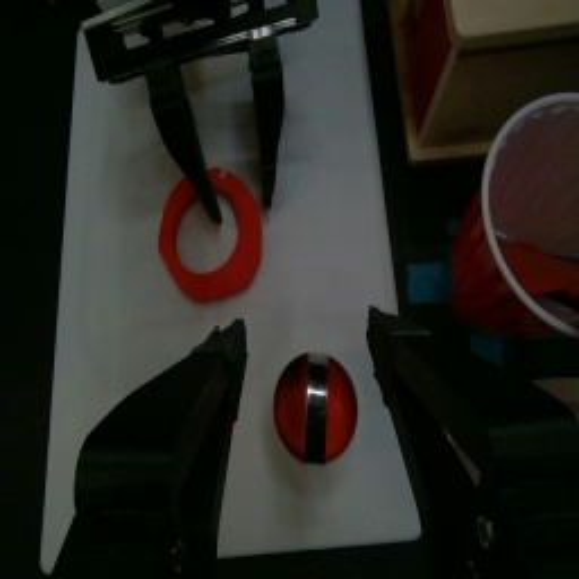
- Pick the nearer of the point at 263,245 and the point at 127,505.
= point at 127,505
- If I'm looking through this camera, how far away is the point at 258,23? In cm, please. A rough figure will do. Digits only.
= 22
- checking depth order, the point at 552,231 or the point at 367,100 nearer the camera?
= point at 552,231
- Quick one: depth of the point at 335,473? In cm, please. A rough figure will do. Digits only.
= 24
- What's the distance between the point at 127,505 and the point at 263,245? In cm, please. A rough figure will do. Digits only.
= 23
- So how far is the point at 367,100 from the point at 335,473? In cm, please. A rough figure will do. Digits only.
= 24
